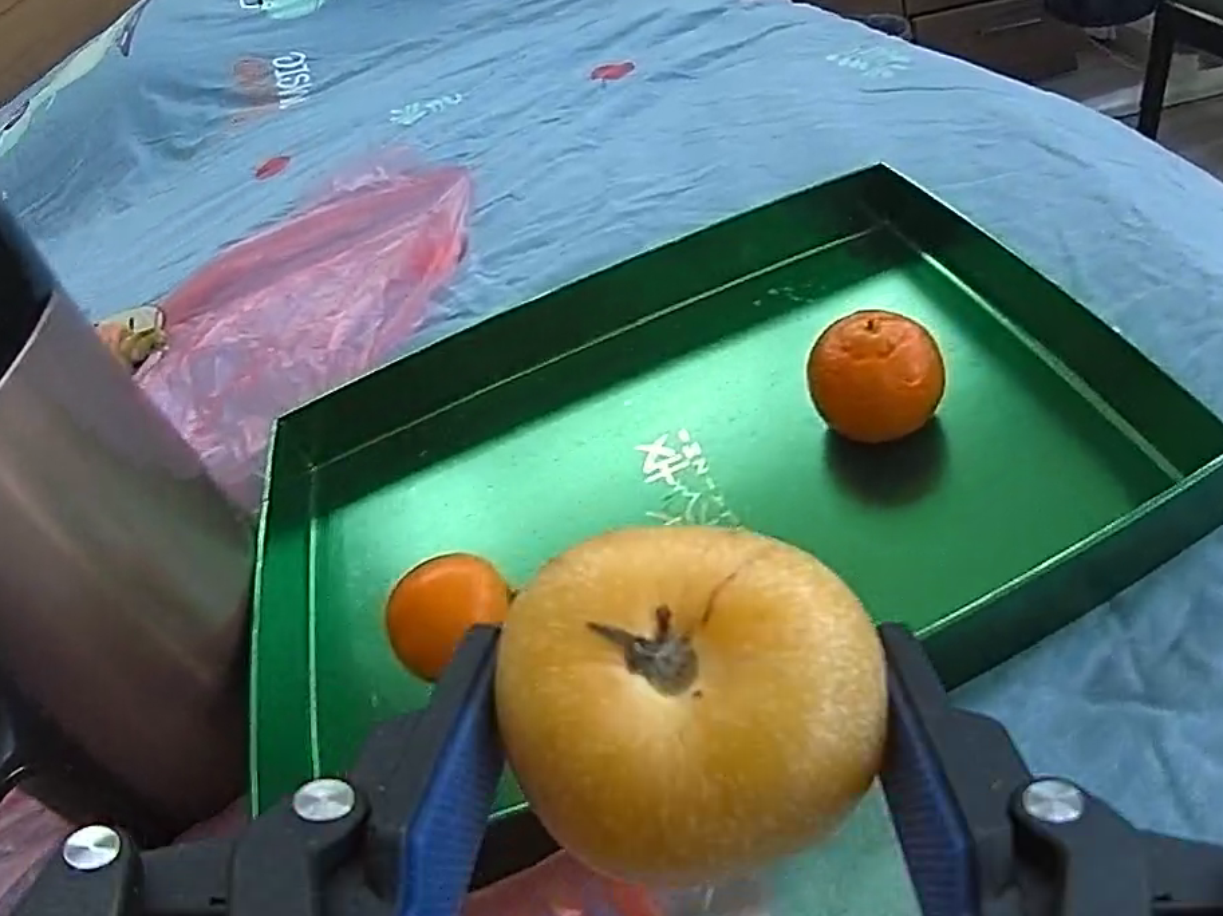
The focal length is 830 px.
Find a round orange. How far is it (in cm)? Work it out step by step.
Pixel: (878, 378)
Edges: (815, 406), (937, 345)
Apparent span = √((937 − 815)² + (406 − 345)²) = 136 px
Actual span ≈ 4.5 cm
Distance from the camera = focal length × actual span ÷ apparent span = 830 × 4.5 ÷ 136 = 27.5 cm
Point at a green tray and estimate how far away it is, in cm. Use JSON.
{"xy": [639, 395], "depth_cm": 33.0}
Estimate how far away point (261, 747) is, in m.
0.21
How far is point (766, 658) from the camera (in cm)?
9.4
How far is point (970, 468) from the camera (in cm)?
25.9
